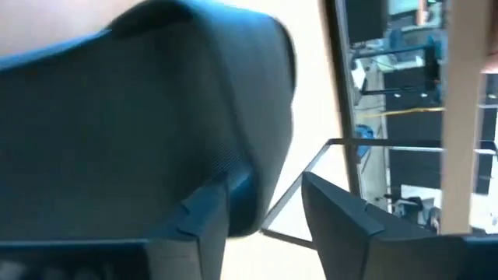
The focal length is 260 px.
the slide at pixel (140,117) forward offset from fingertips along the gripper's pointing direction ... 0.012 metres
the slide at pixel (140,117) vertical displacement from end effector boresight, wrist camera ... up: 0.026 metres
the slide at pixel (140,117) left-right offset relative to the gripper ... left: 0.058 metres
